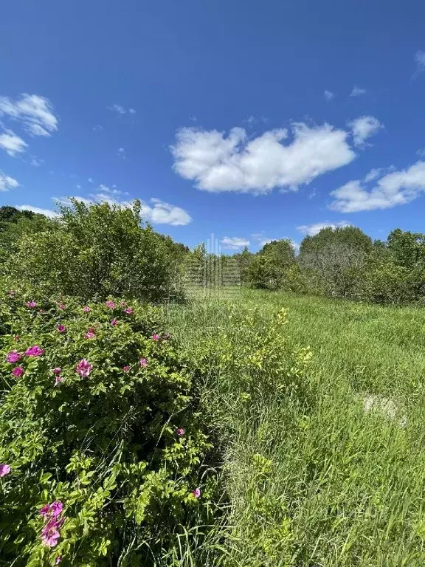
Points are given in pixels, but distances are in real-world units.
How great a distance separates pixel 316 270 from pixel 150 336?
12.6 metres

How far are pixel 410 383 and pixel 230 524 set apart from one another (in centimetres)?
252

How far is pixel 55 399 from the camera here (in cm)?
131

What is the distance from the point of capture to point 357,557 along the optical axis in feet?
4.05

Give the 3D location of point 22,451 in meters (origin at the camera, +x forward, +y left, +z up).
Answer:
(1.21, 0.86, -0.76)

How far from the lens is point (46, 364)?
1357 mm

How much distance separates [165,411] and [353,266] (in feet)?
37.1

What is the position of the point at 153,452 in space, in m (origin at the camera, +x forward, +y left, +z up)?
(1.59, 0.35, -1.00)

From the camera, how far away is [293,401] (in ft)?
7.22

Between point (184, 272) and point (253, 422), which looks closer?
point (253, 422)

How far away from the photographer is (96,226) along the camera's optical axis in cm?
419

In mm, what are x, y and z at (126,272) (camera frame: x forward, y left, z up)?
(4352, 1398, 186)

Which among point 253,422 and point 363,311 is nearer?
point 253,422

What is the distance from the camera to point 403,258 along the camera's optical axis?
1177 cm

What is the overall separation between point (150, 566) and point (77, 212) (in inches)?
176

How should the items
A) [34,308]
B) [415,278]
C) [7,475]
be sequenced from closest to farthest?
1. [7,475]
2. [34,308]
3. [415,278]

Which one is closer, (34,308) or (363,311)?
(34,308)

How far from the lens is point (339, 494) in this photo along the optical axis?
4.91 ft

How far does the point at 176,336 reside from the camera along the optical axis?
135 inches

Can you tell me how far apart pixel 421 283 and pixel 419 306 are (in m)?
1.19

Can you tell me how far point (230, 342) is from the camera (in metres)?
2.57

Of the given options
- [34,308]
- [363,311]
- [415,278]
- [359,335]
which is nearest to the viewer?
[34,308]

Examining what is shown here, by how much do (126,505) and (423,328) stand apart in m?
5.96
